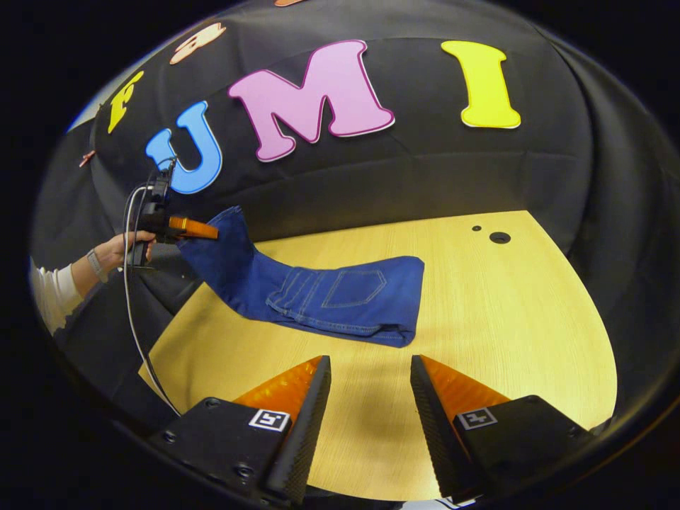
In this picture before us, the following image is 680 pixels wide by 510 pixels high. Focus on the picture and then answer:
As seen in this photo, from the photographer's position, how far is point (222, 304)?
2.006 feet

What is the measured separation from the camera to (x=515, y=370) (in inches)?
7.97

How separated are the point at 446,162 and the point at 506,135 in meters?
0.181

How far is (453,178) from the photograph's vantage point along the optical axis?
1.595 ft

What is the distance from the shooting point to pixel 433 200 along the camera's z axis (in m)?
0.562

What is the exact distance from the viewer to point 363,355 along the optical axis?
33.4 cm

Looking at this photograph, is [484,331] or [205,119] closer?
[484,331]

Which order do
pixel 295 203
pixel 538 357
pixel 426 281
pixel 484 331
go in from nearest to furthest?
pixel 538 357
pixel 484 331
pixel 426 281
pixel 295 203

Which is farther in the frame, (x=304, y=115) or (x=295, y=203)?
(x=295, y=203)

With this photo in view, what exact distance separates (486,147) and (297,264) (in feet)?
2.060

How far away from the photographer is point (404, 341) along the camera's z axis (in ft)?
1.073

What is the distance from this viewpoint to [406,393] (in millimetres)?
250

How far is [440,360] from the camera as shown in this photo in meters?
0.275

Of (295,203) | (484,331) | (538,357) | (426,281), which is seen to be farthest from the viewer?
(295,203)

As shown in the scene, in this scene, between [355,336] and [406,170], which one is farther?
[406,170]

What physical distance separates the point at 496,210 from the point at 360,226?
0.423 m

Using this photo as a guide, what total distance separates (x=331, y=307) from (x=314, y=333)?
0.072m

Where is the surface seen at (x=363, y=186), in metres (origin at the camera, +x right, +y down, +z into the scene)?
(0.061, -0.208, 0.578)

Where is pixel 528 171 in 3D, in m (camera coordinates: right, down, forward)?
(0.468, -0.251, 0.386)

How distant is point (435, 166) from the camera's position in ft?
1.560

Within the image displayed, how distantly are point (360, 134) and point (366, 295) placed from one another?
0.411 metres

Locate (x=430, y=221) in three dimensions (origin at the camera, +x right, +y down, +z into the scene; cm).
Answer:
(26.0, -11.3, 61.1)

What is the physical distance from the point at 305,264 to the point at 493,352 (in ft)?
1.753
